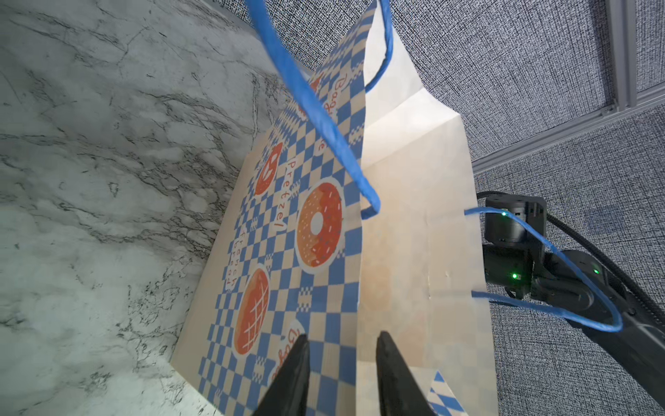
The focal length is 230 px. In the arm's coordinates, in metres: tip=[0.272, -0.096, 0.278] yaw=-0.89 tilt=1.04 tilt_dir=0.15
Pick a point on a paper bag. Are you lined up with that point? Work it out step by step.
Paper bag: at (285, 283)
Spot straight below the gripper: (339, 340)
Offset right in the image ≈ 0.000 m
Offset up in the image ≈ 0.023 m
Image right, in the arm's axes = (cos(yaw), sin(yaw)) = (cos(-0.89), sin(-0.89)) = (0.629, -0.777)
Image up, in the arm's axes = (-sin(yaw), cos(yaw)) = (0.777, 0.629)
Move = offset right × image right + offset up × image up = 0.000 × (0.629, -0.777) + 0.023 × (0.777, 0.629) = (0.018, 0.014) m
New position = tip + move = (0.272, -0.096) + (0.018, 0.014) = (0.290, -0.082) m
Length of the move = √(0.018² + 0.014²) = 0.023 m
Lined up (within 0.02 m)? 0.023 ≥ 0.02, so no
